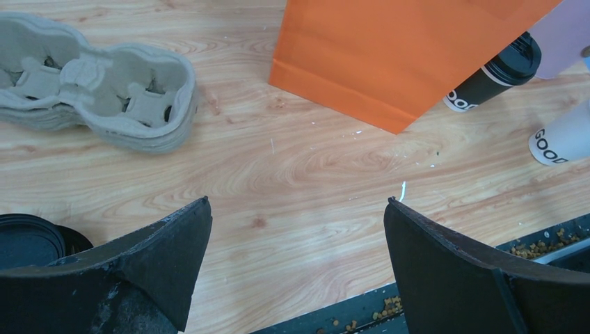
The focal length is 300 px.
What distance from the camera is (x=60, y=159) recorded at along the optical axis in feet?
1.113

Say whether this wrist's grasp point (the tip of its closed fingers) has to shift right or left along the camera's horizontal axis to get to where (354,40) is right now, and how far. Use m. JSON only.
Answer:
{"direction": "right", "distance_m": 0.060}

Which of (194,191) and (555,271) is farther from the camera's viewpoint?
(194,191)

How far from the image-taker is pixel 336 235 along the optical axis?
386mm

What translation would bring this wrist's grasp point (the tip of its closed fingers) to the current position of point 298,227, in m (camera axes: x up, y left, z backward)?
(-0.055, 0.001, -0.229)

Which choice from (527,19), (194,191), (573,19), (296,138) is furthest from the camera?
(573,19)

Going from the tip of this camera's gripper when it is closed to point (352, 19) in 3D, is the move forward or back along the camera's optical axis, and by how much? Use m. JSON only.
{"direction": "forward", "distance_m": 0.151}

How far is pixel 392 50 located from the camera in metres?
0.322

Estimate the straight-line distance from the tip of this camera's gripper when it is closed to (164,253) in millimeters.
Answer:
69

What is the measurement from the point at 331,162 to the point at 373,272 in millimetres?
154

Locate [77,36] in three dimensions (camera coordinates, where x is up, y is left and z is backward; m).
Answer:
(0.137, 0.229, -0.305)

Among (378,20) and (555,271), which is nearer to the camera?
(555,271)

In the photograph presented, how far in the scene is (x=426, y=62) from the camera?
0.323m

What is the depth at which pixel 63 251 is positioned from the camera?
0.820 ft

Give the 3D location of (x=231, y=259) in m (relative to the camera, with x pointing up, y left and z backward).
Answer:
(-0.104, 0.080, -0.347)

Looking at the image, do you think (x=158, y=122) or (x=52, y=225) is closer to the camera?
(x=52, y=225)

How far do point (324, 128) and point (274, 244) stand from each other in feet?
0.585

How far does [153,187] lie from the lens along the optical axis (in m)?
0.353

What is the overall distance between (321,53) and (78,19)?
0.334 metres

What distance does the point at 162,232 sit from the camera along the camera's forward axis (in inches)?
3.82

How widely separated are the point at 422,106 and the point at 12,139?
486 mm

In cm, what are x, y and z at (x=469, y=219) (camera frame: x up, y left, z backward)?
(-7.3, -24.9, -44.1)

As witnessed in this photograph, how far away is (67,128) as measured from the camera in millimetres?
352

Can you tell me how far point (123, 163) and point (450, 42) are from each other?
0.381 meters

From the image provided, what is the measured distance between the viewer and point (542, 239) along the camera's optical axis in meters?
0.476

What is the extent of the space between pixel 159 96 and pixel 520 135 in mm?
578

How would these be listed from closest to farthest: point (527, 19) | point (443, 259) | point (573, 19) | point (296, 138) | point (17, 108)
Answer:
point (443, 259)
point (527, 19)
point (17, 108)
point (296, 138)
point (573, 19)
